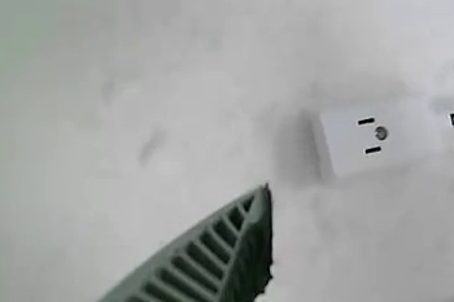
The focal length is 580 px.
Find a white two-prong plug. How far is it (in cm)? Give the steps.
Pixel: (367, 138)
Endpoints: (376, 103), (389, 166)
Apparent size = √((389 - 376)² + (166 - 103)²) = 64 px
Actual size ≈ 2.8 cm
Distance from the camera = focal length × actual size / apparent size = 580 × 2.8 / 64 = 25.4 cm
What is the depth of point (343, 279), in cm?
25.2
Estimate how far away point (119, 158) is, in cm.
25.1
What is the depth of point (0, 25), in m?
0.257
